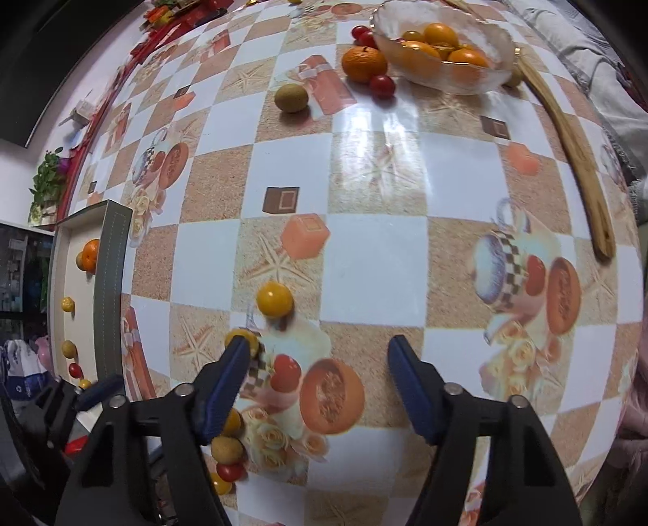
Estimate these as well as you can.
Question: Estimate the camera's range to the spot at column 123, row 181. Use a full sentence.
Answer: From the lens, the spot at column 123, row 181 is about 227 mm away.

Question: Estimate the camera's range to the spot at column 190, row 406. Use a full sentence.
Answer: From the lens, the spot at column 190, row 406 is about 67 mm away.

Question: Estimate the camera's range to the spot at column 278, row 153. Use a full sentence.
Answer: From the lens, the spot at column 278, row 153 is about 171 mm away.

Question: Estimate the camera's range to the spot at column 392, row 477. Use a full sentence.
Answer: From the lens, the spot at column 392, row 477 is about 126 mm away.

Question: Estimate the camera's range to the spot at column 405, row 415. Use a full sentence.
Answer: From the lens, the spot at column 405, row 415 is about 131 mm away.

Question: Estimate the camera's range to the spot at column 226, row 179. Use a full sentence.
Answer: From the lens, the spot at column 226, row 179 is about 180 mm away.

